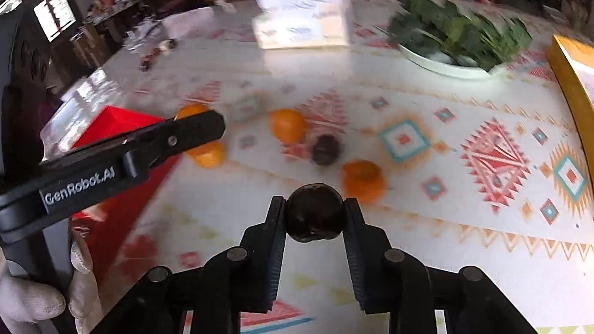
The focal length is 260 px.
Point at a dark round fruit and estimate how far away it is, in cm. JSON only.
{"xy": [314, 214], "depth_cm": 10.9}
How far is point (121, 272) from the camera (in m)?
0.179
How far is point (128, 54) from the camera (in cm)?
64.8
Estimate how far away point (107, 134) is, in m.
0.343
